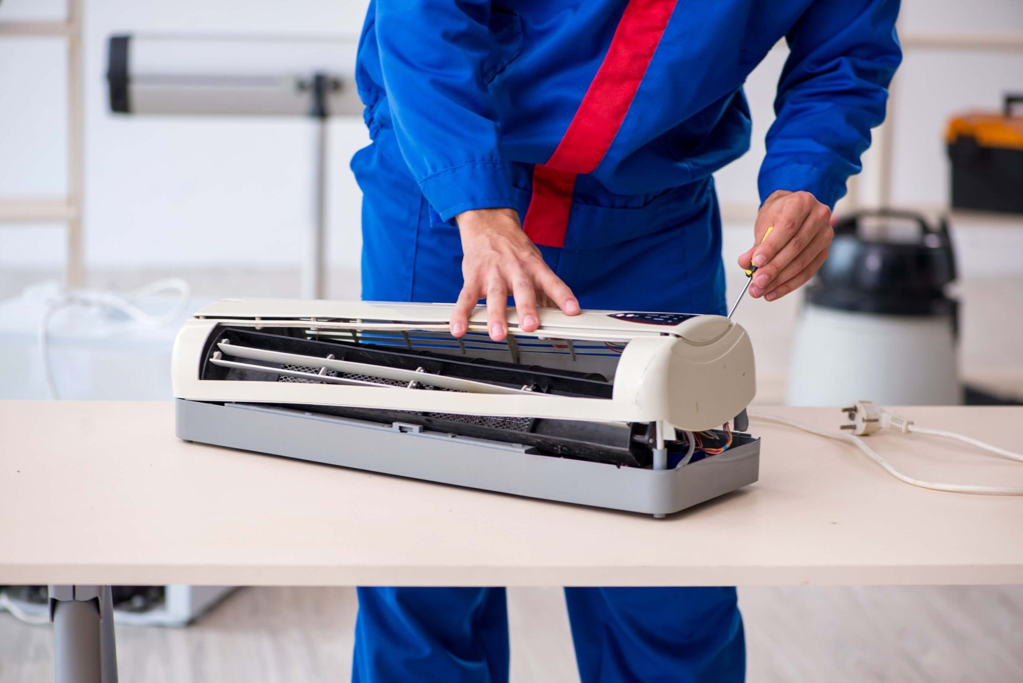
Can you tell me which is farther away, the black vacuum cleaner top or the gray plastic base?
The farther one is the black vacuum cleaner top.
How long is the gray plastic base in actual size?
around 64 cm
The white vacuum canister at pixel (880, 319) and the white electrical plug: which of them is farther from the lens?
The white vacuum canister is farther.
How far is the gray plastic base at pixel (466, 460) from the yellow handled screwdriver at pixel (749, 277)?
Somewhere around 42 cm.
Jaw opening for the white electrical plug?
I'd say 4 cm.
What's the white vacuum canister at pixel (880, 319)'s width?
Around 37 cm, I'd say.
The white electrical plug: how long?
close to 8 cm
Can I get the width of the black vacuum cleaner top?
Maybe 32 cm.
